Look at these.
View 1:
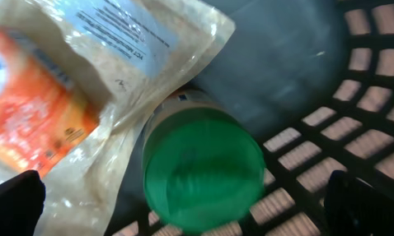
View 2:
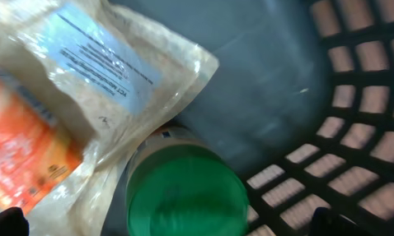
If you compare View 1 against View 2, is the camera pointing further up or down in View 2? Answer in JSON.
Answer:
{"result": "up"}
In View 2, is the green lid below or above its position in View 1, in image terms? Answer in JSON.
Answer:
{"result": "below"}
